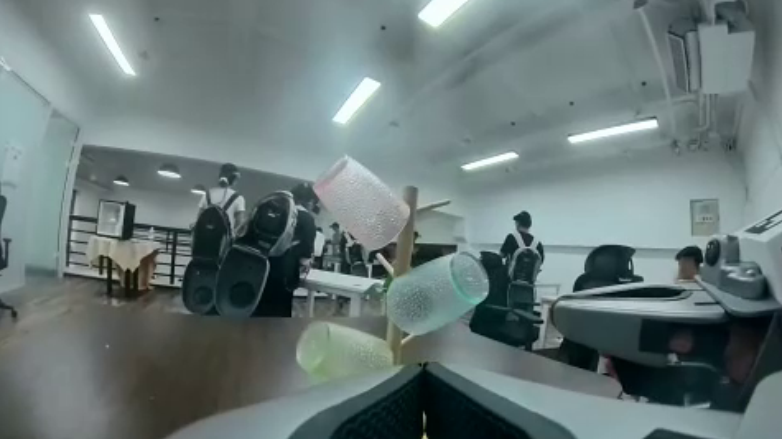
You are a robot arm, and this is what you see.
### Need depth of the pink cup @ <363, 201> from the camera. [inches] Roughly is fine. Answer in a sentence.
The z-distance from the camera to the pink cup @ <363, 201> is 10 in.

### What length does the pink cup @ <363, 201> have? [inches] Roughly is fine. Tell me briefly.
Tip to tip, the pink cup @ <363, 201> measures about 4 in.

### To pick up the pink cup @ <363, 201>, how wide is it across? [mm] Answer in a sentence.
The real width of the pink cup @ <363, 201> is roughly 66 mm.

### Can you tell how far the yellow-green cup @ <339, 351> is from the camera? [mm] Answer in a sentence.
The yellow-green cup @ <339, 351> lies at roughly 243 mm from the camera.

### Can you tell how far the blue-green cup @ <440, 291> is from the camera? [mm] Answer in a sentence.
The blue-green cup @ <440, 291> lies at roughly 249 mm from the camera.

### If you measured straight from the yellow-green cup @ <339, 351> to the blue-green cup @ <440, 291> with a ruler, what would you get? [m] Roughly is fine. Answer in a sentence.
In the real scene, the yellow-green cup @ <339, 351> and the blue-green cup @ <440, 291> are separated by 0.12 m, point to point.

